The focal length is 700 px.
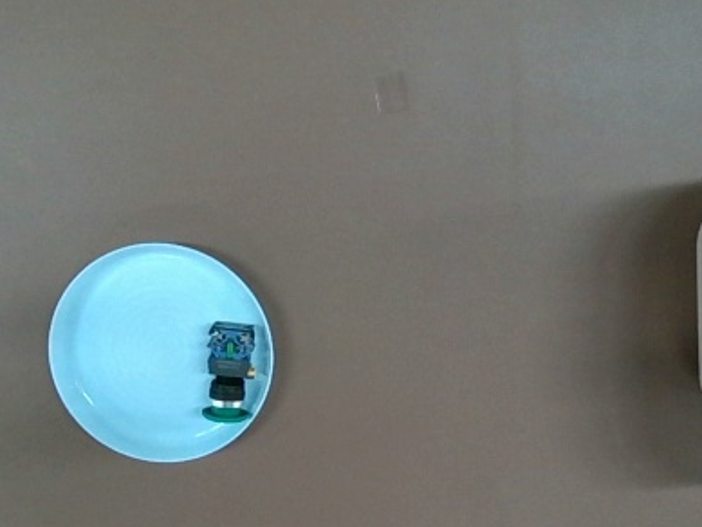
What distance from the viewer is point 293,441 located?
1.916 ft

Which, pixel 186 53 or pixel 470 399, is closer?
pixel 186 53

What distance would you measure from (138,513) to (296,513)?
5.49 inches

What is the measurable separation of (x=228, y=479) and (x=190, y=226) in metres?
0.22

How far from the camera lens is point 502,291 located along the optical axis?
22.65 inches

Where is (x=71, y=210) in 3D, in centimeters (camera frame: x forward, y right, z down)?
(55.6, -22.7, -4.3)

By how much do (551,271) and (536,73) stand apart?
0.507ft

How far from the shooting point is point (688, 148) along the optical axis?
56.8 centimetres

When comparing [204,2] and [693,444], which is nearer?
[204,2]

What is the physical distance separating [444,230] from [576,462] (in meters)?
0.23

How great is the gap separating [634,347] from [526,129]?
0.20 m

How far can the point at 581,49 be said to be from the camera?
55.6 cm

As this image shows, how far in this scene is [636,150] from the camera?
1.858 feet

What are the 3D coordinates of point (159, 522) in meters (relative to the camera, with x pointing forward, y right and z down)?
(0.589, -0.168, 0.227)

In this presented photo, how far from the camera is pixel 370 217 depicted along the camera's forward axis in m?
0.56

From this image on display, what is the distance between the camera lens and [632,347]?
584 mm

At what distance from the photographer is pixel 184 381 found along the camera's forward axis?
0.57 m

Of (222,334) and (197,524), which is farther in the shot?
(197,524)

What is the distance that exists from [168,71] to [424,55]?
19.8 cm

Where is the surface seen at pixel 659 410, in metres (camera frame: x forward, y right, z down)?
(0.591, 0.257, 0.123)

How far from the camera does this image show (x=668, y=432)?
59.4cm
